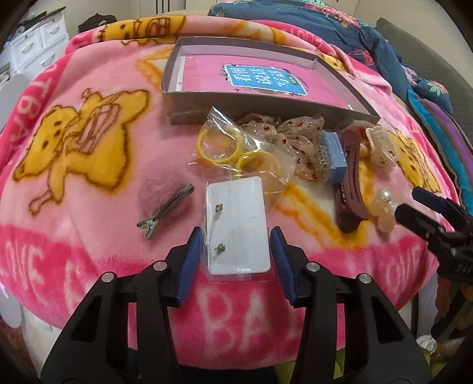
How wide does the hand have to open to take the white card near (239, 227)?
3.7 centimetres
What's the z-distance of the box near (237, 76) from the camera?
23.4 centimetres
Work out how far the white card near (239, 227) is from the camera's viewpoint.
11.1 centimetres
